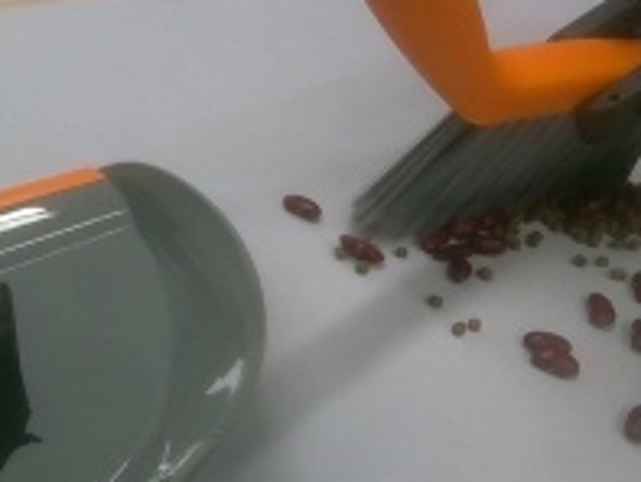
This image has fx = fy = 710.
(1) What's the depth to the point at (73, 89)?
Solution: 31.4cm
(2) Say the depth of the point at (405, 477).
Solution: 18.6cm
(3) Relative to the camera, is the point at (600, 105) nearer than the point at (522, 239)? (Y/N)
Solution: Y
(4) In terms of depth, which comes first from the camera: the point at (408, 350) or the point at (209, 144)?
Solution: the point at (408, 350)
